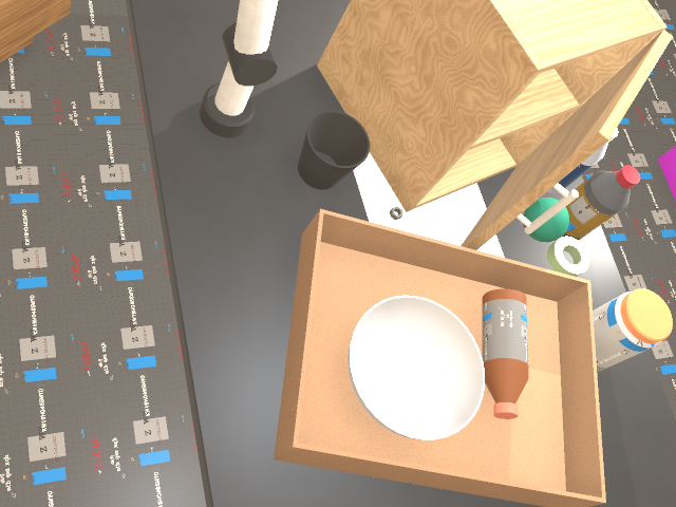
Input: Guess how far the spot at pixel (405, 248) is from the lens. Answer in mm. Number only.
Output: 1032
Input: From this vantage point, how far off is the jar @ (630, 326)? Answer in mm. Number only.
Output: 992
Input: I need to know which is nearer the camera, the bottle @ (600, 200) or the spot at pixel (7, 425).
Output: bottle @ (600, 200)
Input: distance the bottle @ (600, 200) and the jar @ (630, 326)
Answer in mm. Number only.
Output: 203
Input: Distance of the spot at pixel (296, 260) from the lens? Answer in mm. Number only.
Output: 1014
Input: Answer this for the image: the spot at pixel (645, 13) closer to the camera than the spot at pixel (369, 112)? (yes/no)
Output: yes
